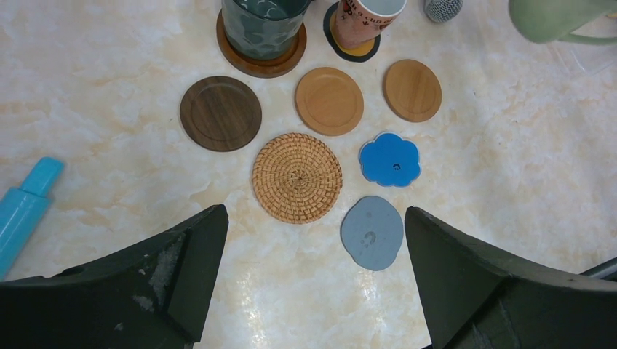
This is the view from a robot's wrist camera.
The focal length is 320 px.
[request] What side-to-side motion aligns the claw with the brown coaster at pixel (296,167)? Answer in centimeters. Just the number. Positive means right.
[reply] -2.1
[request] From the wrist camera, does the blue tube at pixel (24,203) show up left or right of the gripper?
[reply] left
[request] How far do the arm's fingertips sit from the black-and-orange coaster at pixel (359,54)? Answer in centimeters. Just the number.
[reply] 33.4
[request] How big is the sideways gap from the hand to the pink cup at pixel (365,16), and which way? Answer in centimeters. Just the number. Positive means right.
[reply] +5.5
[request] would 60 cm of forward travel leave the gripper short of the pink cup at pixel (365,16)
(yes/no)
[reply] No.
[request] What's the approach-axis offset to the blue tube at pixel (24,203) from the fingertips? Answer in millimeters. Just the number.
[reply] 75
